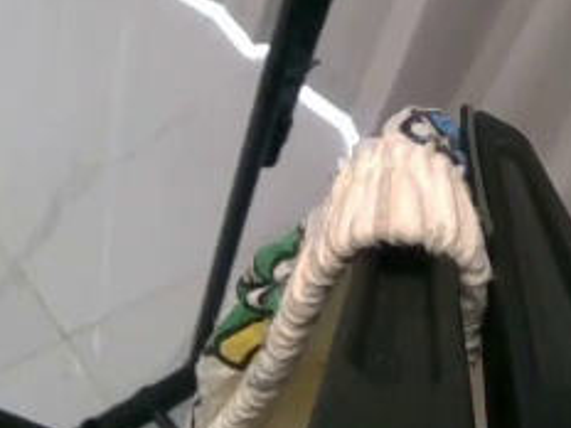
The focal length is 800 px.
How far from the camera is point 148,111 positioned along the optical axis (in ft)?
4.670

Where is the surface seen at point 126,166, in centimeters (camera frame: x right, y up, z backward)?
(-25.2, 8.0, -133.9)

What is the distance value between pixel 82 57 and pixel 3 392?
63.9 centimetres

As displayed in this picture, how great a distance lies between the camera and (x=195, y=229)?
1.289 m

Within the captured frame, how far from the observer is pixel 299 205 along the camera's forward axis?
1389 mm

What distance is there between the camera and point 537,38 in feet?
3.520

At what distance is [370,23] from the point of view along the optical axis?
4.254 ft

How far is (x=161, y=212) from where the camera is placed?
129.7 centimetres

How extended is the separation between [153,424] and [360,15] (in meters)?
0.705

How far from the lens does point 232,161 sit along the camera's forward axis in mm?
1394

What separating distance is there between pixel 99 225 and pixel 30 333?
0.201 m

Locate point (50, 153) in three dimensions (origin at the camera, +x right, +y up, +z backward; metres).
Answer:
(-0.369, 0.099, -1.327)

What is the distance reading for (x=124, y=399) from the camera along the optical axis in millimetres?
1098

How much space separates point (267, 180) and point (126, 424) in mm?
494

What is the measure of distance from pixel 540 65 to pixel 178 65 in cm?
70.3

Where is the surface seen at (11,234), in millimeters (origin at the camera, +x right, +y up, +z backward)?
(-392, -28, -1220)

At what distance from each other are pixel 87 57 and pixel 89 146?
8.40 inches

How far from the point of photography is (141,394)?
108.3 cm
